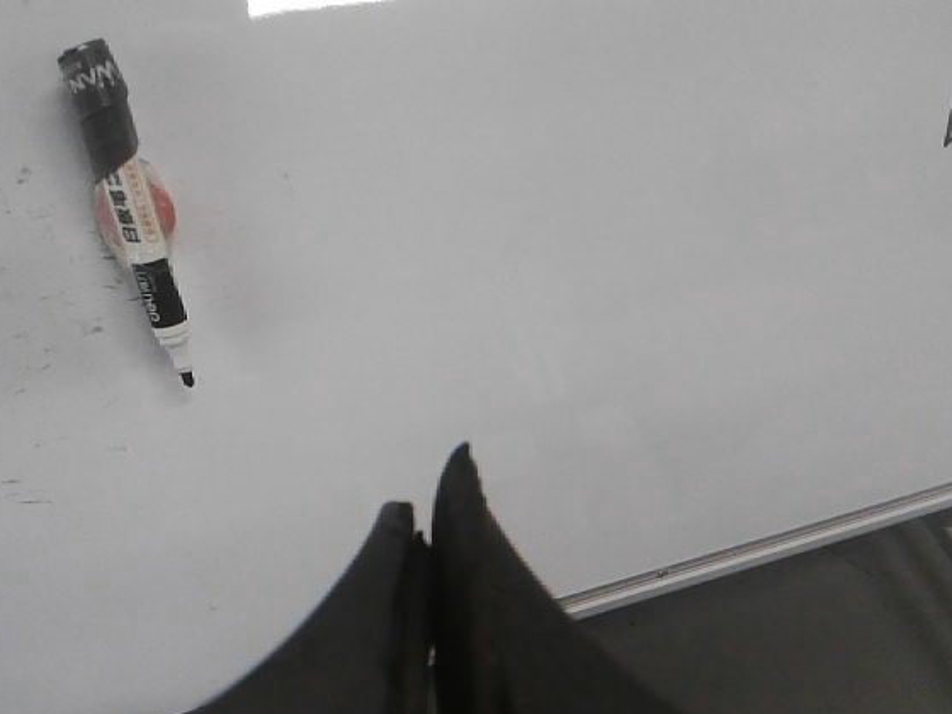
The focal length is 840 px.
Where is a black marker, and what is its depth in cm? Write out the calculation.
Pixel: (136, 220)
Edge pixels: (71, 49), (189, 356)
Size in the image = sqrt((189 - 71)**2 + (356 - 49)**2) = 329 px
Real size ~ 12.1 cm
Distance = focal length * real size / size in the image = 840 * 12.1 / 329 = 30.9 cm
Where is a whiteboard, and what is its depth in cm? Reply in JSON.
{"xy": [646, 247], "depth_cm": 40.7}
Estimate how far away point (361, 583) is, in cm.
8.7
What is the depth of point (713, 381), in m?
0.437
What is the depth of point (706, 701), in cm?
102.2
